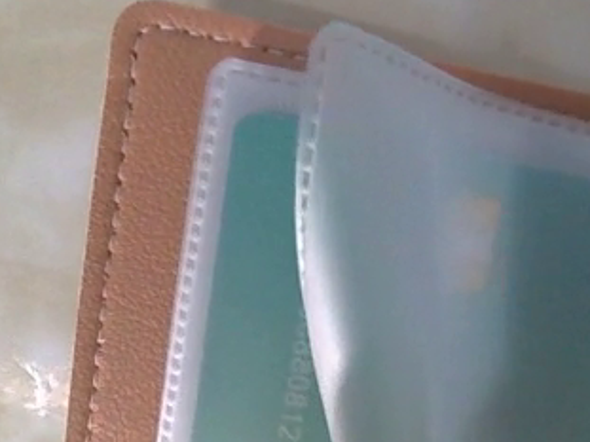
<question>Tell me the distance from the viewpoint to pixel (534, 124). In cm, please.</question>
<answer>Roughly 9.2 centimeters.</answer>
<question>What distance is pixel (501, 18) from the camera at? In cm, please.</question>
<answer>Somewhere near 9.2 centimeters.</answer>
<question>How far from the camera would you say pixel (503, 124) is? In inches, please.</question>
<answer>It's 3.7 inches away.</answer>
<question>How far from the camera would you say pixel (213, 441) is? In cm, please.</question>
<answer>Approximately 10.4 centimeters.</answer>
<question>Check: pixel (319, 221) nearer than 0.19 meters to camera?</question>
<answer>Yes.</answer>
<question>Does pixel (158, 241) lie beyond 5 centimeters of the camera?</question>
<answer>Yes.</answer>
